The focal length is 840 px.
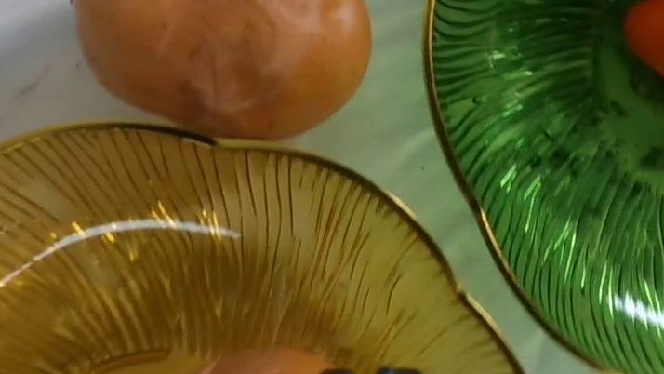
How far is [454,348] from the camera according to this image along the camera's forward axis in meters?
0.264

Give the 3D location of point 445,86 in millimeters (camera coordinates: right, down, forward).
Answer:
(37, -32, 270)

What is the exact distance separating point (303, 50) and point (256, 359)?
0.092 metres

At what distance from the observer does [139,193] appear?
26.7cm

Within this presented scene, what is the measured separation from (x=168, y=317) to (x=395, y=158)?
97 mm

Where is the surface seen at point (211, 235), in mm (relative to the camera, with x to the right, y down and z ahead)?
(-39, 16, 275)

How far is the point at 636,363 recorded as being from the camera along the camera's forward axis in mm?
261

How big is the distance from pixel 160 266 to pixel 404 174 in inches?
3.58

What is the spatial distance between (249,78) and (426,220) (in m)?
0.090

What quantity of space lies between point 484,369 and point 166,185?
0.116 meters

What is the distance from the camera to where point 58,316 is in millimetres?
273

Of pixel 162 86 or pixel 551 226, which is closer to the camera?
pixel 162 86

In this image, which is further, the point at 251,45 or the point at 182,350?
the point at 182,350

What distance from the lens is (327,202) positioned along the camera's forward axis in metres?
0.264

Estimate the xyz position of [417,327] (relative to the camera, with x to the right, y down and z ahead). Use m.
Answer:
(0.028, 0.045, 0.269)

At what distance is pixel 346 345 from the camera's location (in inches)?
10.97

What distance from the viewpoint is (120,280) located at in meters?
0.276

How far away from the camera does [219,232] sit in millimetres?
274

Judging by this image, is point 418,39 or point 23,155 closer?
point 23,155

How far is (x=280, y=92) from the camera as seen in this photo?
249 millimetres

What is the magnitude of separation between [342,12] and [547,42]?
9.0cm
